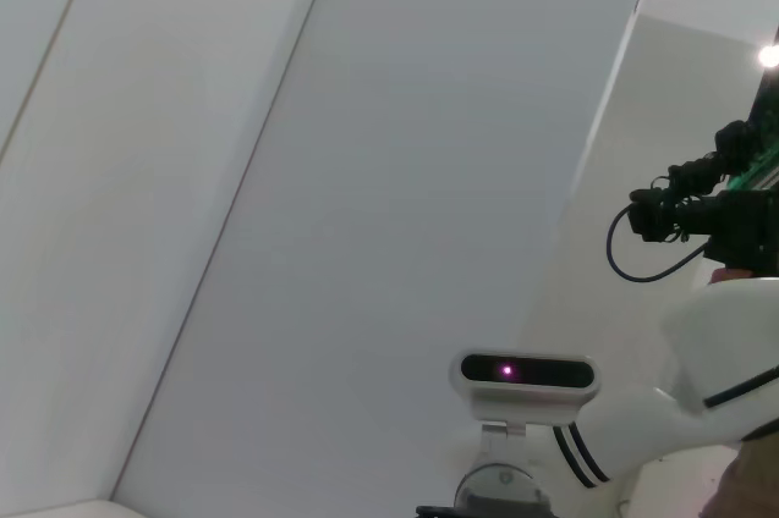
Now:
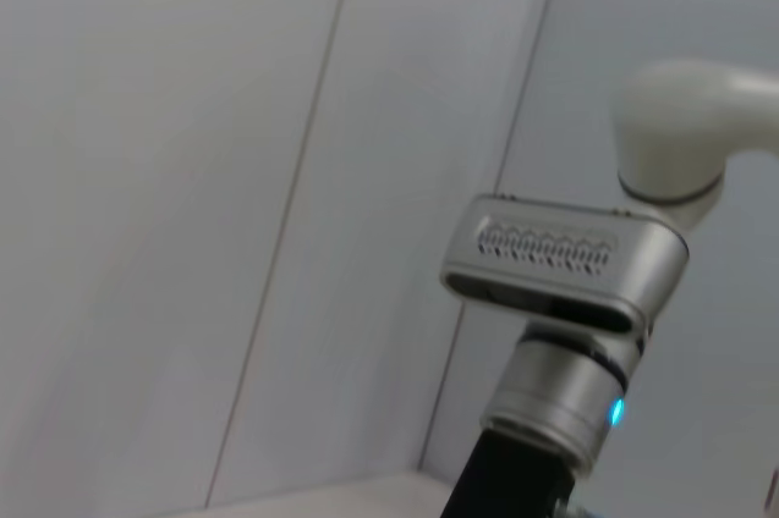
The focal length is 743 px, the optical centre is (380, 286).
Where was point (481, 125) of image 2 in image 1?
[220, 133]
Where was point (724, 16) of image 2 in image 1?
[455, 76]
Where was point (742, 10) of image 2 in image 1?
[471, 74]
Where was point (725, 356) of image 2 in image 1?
[423, 389]
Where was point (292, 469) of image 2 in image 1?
out of view
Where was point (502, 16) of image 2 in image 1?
[252, 28]
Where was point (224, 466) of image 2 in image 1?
out of view
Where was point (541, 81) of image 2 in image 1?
[285, 101]
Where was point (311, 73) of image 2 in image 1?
[26, 43]
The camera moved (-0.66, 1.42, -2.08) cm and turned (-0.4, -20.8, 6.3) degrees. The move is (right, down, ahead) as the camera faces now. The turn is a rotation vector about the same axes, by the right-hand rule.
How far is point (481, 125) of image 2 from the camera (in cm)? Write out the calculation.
In image 1: (220, 133)
Lens distortion: small
With the camera's turn undone = (220, 133) rotated by (0.4, 20.8, -6.3) degrees = (476, 133)
Parallax in y = 133 − 125 = 8 px, too small to triangulate
Depth by eye ≈ 86.1 cm
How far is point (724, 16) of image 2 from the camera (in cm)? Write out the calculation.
In image 1: (455, 76)
Lens distortion: small
With the camera's turn undone = (455, 76) rotated by (0.4, 20.8, -6.3) degrees = (723, 24)
Parallax in y = 24 − 16 = 8 px, too small to triangulate
Depth by eye ≈ 82.9 cm
